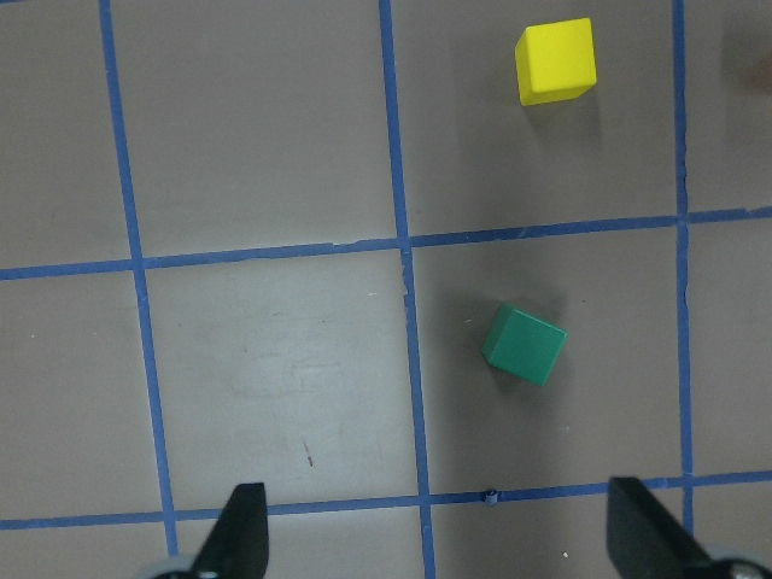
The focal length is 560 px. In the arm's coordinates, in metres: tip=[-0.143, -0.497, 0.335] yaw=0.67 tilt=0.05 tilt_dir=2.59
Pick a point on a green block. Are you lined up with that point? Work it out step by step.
Green block: pixel (525, 344)
Spot straight below the gripper: (413, 332)
Gap right in the image: about 0.088 m
Gap up in the image: about -0.005 m
Image right, in the arm's axes = (cos(yaw), sin(yaw)) = (cos(0.67), sin(0.67)) = (0.784, 0.621)
Image up, in the arm's axes = (-sin(yaw), cos(yaw)) = (-0.621, 0.784)
Move = gap right * image right + gap up * image up = 0.088 * (0.784, 0.621) + (-0.005) * (-0.621, 0.784) = (0.072, 0.051) m
Goal = tip + move = (-0.143, -0.497) + (0.072, 0.051) = (-0.071, -0.446) m
Length of the move = sqrt(0.072^2 + 0.051^2) = 0.088 m
Lined up (within 0.02 m)? 0.088 >= 0.02, so no
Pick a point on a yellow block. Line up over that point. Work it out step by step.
Yellow block: pixel (556, 62)
Spot straight below the gripper: (413, 332)
Gap right in the image: about 0.112 m
Gap up in the image: about 0.212 m
Image right, in the arm's axes = (cos(yaw), sin(yaw)) = (cos(0.67), sin(0.67)) = (0.784, 0.621)
Image up, in the arm's axes = (-sin(yaw), cos(yaw)) = (-0.621, 0.784)
Move = gap right * image right + gap up * image up = 0.112 * (0.784, 0.621) + 0.212 * (-0.621, 0.784) = (-0.044, 0.236) m
Goal = tip + move = (-0.143, -0.497) + (-0.044, 0.236) = (-0.187, -0.261) m
Length of the move = sqrt((-0.044)^2 + 0.236^2) = 0.240 m
Lined up already (within 0.02 m)? 0.240 >= 0.02, so no
